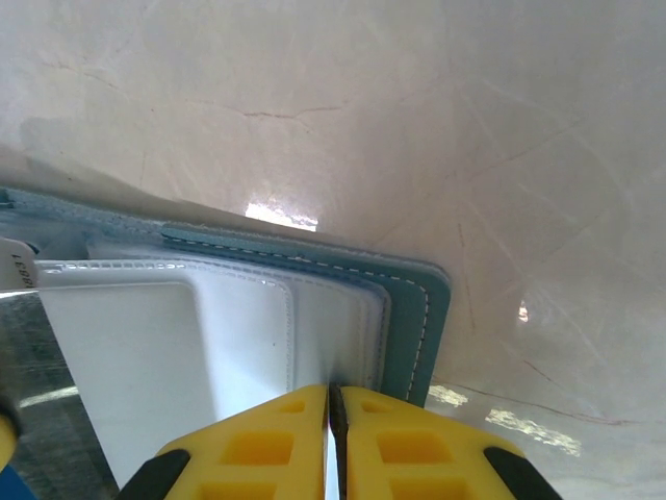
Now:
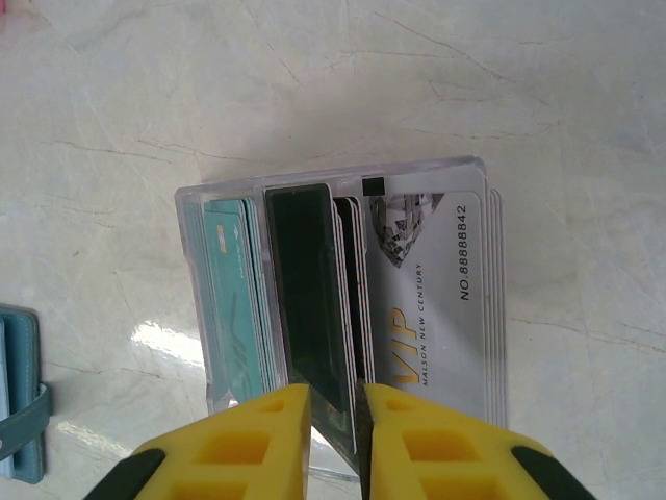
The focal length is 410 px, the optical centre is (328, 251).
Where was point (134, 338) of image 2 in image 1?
out of view
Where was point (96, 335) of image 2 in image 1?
[659, 342]
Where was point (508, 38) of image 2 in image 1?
out of view
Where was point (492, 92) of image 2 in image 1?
out of view
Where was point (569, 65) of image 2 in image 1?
out of view
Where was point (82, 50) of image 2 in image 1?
out of view
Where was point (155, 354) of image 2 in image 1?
out of view
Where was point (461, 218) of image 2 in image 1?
moved
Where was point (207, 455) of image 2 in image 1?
on the gripper
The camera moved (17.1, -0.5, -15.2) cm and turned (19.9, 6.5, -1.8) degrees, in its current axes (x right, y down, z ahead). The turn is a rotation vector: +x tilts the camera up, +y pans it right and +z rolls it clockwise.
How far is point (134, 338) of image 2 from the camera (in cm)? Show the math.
Match in image 1: out of view, so can't triangulate
Estimated depth ≈ 21.1 cm
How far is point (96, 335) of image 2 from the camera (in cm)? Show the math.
Match in image 1: (659, 342)
Lens distortion: small
With the camera's turn undone = (659, 342) rotated by (-19.9, -6.5, 1.8) degrees = (625, 506)
Shift in x = 625 − 96 = 529 px
Pixels from centre = 625 − 328 = 297 px
Depth = (focal length × move right − pixels from centre × move ahead) ÷ shift = (410 × 17.1 − 297 × (-15.2)) ÷ 529 = (7011 − (-4514.4)) ÷ 529 = 11525.4 ÷ 529 = 21.8 cm
